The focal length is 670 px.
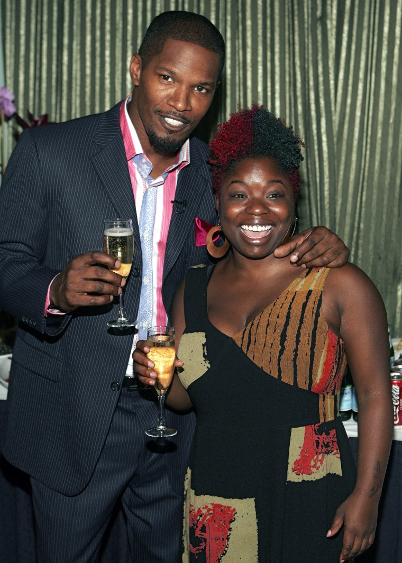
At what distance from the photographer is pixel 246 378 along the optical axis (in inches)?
76.8

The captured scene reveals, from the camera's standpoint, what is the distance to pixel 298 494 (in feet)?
6.16

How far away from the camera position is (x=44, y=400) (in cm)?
224

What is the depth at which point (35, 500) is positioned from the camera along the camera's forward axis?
7.52 ft

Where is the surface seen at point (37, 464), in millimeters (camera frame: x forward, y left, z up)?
(2244, 543, -609)

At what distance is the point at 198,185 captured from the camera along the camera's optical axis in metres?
2.40

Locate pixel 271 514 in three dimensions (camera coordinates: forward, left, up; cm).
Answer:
(191, -20, -66)

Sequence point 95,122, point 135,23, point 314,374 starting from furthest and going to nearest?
point 135,23 → point 95,122 → point 314,374

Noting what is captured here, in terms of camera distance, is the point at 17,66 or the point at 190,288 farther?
the point at 17,66

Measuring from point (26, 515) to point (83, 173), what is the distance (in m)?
1.47

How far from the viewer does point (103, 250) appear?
212 centimetres

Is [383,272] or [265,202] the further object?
[383,272]

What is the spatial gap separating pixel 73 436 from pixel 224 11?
2689mm

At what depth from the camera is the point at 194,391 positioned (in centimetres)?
203

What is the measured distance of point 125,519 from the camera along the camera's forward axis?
2689 millimetres

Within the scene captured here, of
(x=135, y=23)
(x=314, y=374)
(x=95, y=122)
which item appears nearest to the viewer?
(x=314, y=374)

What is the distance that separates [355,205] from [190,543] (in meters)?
2.43

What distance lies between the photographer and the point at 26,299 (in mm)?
2117

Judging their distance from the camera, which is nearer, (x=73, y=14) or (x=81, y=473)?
(x=81, y=473)

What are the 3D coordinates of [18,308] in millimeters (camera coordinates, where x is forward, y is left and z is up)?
(2158, 585, -86)

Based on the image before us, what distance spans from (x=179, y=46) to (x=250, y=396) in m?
1.15

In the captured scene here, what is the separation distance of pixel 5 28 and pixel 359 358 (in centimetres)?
330

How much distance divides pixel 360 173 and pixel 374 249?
0.45 metres
